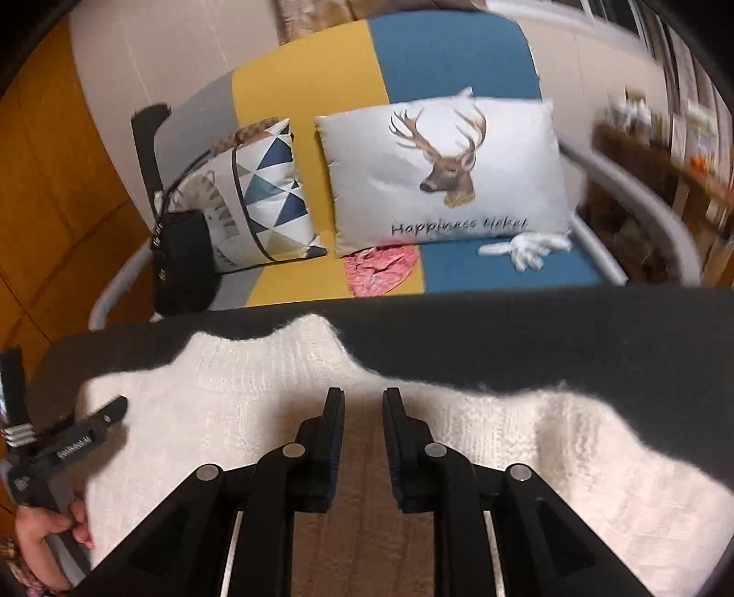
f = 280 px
The spot at pixel (512, 183) lies at roughly 441 millimeters from the camera.
Comparing the spot at pixel (258, 257) with the spot at pixel (406, 483), the nearer to the camera is the spot at pixel (406, 483).
Between the spot at pixel (169, 179) and the spot at pixel (582, 166), the object deeper in the scene is the spot at pixel (169, 179).
From where the picture was taken, the spot at pixel (275, 95) is about 504 millimeters away.
The estimated distance from the spot at pixel (582, 166) to the spot at pixel (512, 183) is 185 millimeters.
A straight line from the spot at pixel (392, 89) to the spot at pixel (169, 179) would be 711 millimeters long.
The estimated depth of the spot at pixel (392, 89) from the camera is 469 millimeters.
